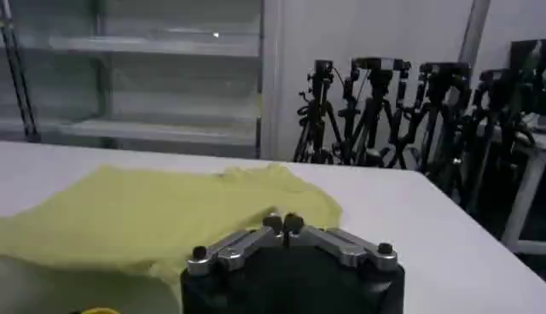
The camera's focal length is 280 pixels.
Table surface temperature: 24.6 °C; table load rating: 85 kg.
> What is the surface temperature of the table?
24.6 °C
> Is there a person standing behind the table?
No, nobody can be seen behind the table.
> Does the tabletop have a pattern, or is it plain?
The tabletop is plain white with no visible pattern.
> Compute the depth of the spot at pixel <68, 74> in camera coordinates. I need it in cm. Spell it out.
one hundred thirty-two centimetres
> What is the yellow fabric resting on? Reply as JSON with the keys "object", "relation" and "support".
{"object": "yellow fabric", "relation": "on", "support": "white table"}
